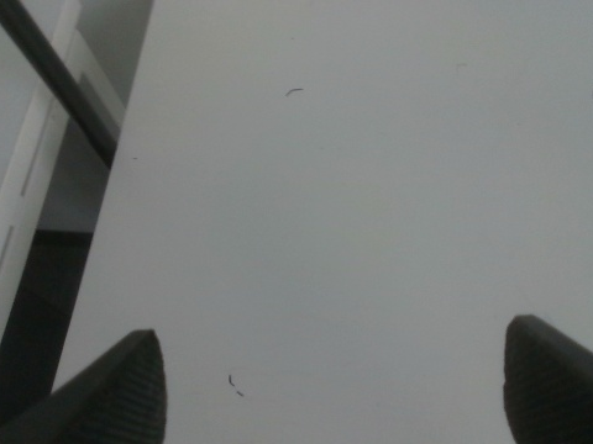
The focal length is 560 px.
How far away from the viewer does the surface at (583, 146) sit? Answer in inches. Somewhere near 17.1 in.
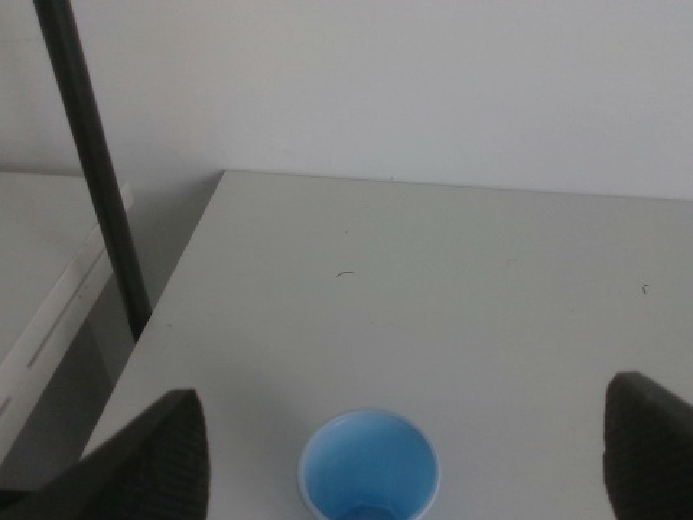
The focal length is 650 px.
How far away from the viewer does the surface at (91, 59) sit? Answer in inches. Somewhere near 24.8 in.
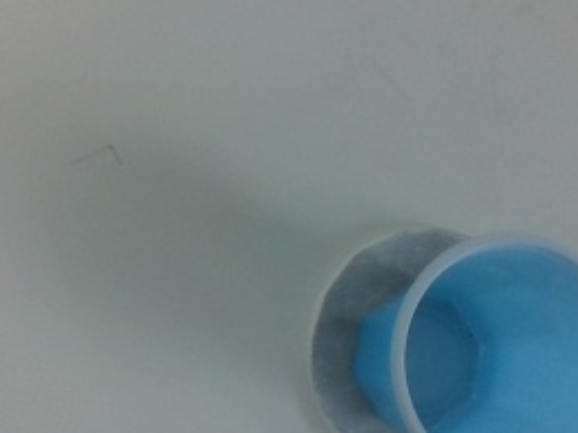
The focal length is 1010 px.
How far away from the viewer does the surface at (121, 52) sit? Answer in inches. Somewhere near 14.0 in.
